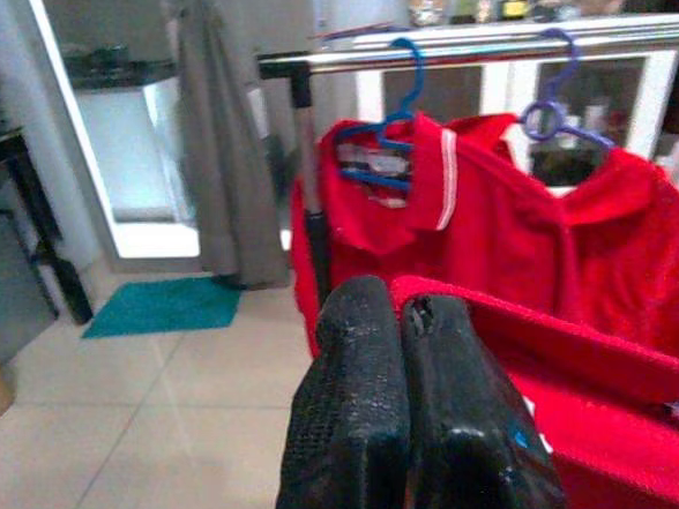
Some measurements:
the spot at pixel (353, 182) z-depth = 54.8 centimeters
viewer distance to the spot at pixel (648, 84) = 102.0 centimeters
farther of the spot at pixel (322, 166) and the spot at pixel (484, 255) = the spot at pixel (322, 166)
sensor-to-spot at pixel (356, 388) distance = 6.0 centimeters
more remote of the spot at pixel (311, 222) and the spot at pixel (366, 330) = the spot at pixel (311, 222)
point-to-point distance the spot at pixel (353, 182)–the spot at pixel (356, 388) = 49.8 centimeters
